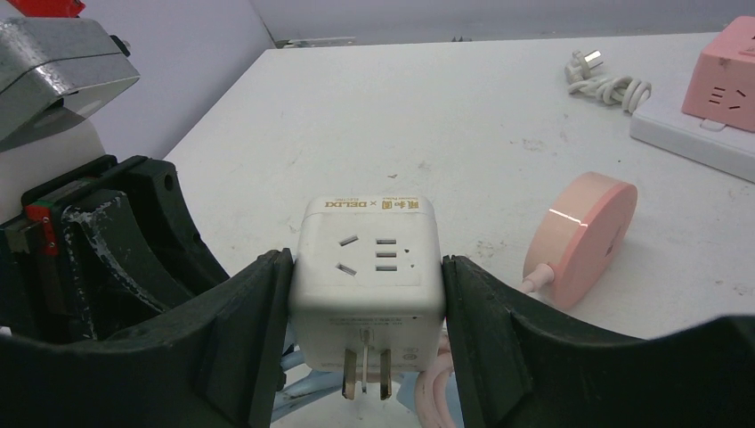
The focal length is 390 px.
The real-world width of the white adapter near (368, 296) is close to 53 mm.
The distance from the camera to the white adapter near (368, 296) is 131 mm.
